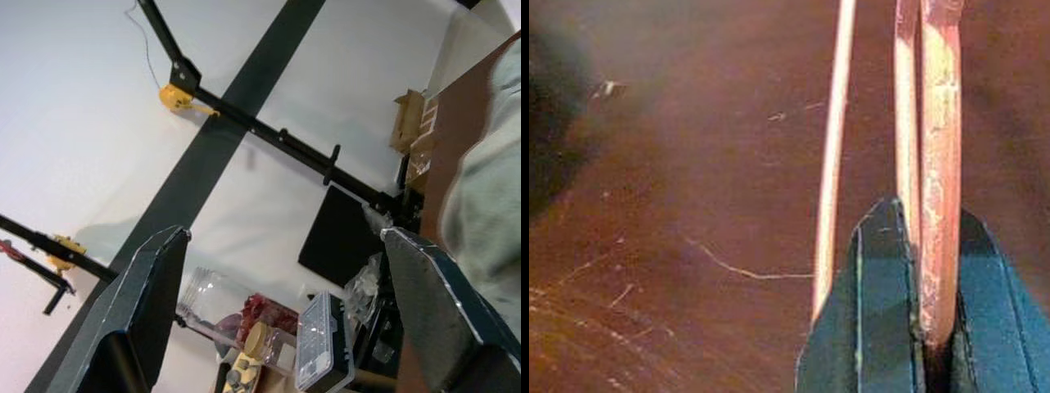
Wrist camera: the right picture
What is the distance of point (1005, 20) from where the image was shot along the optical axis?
0.290 m

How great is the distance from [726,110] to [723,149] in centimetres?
3.0

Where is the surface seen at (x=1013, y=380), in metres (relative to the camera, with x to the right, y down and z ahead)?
(0.024, 0.020, 0.070)

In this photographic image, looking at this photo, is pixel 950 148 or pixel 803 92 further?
pixel 803 92

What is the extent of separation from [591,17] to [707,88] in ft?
0.605

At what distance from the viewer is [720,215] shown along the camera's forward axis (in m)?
0.284

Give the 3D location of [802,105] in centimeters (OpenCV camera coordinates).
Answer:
(0.6, -4.3, 31.4)

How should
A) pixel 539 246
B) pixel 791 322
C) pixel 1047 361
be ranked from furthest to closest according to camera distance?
pixel 539 246 > pixel 791 322 > pixel 1047 361

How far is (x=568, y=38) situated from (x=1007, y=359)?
465mm

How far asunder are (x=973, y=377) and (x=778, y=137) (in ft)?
0.785

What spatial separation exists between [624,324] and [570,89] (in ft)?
0.675

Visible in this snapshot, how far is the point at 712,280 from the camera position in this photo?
26.1 cm

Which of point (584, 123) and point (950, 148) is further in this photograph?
point (584, 123)

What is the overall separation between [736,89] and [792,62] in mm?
33

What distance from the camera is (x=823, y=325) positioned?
0.264 ft

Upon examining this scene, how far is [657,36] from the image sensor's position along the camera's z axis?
0.426 m

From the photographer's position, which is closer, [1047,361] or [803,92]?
[1047,361]

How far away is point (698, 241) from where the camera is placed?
27.8 cm

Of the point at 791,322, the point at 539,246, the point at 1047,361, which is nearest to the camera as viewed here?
the point at 1047,361

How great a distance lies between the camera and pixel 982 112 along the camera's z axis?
0.257 m

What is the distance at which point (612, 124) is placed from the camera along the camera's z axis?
14.56 inches

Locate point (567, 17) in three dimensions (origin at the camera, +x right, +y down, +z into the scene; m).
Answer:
(-0.169, -0.137, 0.510)

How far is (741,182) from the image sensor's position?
0.963ft
